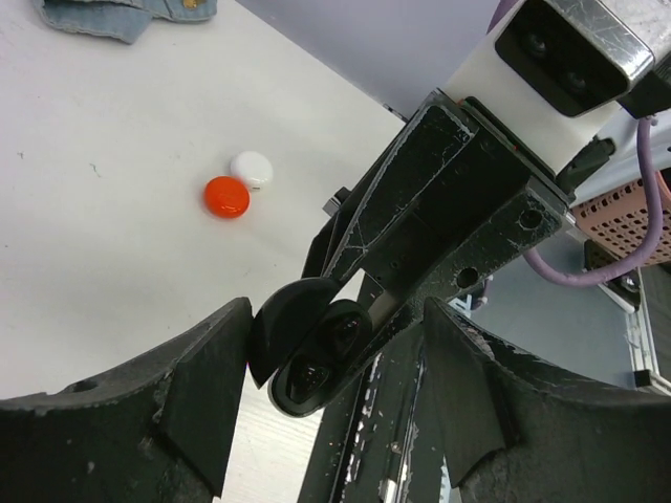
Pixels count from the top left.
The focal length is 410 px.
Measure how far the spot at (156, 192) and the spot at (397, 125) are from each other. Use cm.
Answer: approx. 40.8 cm
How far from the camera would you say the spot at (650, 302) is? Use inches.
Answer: approx. 33.8 in
